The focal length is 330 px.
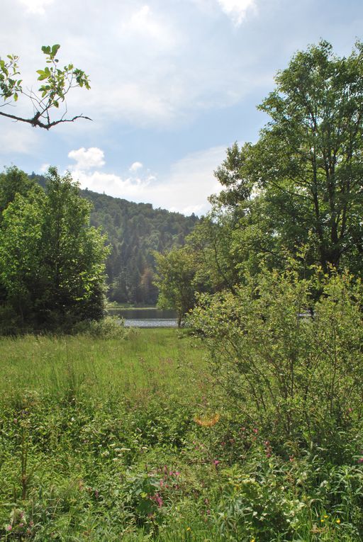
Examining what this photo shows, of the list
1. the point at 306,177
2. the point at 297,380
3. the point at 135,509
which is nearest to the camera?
the point at 135,509

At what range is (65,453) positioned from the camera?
496 centimetres

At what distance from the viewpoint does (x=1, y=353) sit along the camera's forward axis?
10.2 m

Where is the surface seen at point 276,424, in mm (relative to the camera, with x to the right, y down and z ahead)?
(1240, 1992, 4324)

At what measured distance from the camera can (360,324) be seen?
449 centimetres

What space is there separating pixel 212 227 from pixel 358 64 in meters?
14.6

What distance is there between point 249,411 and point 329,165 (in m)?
13.7

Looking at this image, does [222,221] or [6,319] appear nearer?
[6,319]

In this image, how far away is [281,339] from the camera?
14.2 ft

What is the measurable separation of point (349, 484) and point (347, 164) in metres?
13.4

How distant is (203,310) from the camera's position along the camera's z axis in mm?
5062

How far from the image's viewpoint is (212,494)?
353cm

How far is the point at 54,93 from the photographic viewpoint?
2902mm

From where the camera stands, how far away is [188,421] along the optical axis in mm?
6184

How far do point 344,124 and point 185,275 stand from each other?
2501 cm

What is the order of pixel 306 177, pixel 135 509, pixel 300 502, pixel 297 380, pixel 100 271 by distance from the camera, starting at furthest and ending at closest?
pixel 100 271 > pixel 306 177 > pixel 297 380 > pixel 135 509 > pixel 300 502

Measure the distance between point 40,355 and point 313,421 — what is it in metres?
8.25

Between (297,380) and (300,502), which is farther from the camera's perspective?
(297,380)

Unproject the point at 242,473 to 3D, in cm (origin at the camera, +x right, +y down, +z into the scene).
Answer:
(67, 223, 365)

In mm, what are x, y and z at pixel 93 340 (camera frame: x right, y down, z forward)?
(-3765, 2963, 14180)

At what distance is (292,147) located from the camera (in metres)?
15.2

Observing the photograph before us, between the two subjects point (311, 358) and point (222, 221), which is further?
point (222, 221)

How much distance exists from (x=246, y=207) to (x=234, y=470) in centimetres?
1822
